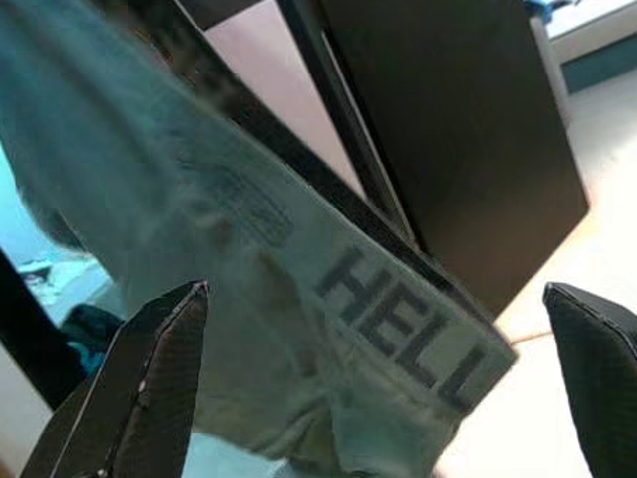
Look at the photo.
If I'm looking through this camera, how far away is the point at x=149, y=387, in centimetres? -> Approx. 8.1 cm
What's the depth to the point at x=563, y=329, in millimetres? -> Approx. 106 mm
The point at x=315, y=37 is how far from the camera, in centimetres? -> Approx. 109.3 cm
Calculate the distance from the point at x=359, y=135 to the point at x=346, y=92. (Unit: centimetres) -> Approx. 9.4 cm
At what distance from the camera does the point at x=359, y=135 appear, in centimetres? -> Approx. 114.0 cm
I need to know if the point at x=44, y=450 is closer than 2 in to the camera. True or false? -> False
